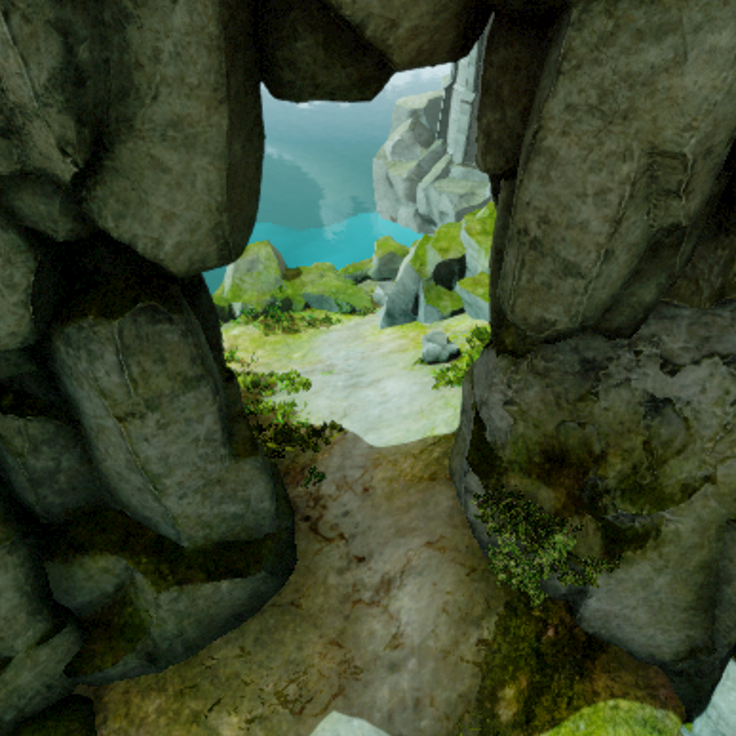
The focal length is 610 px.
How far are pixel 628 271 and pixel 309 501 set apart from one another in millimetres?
9274

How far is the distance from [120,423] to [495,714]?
8301mm

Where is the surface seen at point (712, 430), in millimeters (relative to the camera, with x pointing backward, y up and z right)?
(-8698, -953, 4968)

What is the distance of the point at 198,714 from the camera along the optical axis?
35.5 feet

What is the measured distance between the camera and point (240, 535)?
12339 mm

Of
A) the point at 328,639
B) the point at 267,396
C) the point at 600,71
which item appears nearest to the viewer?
the point at 600,71

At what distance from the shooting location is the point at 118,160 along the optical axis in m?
8.04

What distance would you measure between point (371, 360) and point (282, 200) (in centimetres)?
5622

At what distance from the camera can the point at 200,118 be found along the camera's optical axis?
26.4 ft

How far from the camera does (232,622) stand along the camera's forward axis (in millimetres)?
12147

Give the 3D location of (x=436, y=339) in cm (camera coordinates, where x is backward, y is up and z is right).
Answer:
(-1841, 71, 204)

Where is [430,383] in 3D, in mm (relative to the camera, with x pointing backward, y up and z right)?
(-17148, -539, 1762)

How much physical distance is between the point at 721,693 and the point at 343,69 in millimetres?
10448

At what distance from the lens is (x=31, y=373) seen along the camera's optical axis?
1037cm

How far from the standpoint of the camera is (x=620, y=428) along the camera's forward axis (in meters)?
9.50

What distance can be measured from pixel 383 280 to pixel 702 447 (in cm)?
2348

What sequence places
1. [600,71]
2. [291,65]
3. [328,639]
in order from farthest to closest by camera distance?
1. [328,639]
2. [291,65]
3. [600,71]

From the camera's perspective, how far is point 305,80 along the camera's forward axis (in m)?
8.65

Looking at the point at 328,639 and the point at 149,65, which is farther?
the point at 328,639

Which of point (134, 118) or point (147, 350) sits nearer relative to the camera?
point (134, 118)

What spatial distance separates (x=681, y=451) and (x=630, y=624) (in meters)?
2.97

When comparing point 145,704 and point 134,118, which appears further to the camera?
point 145,704

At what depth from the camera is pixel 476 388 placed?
429 inches
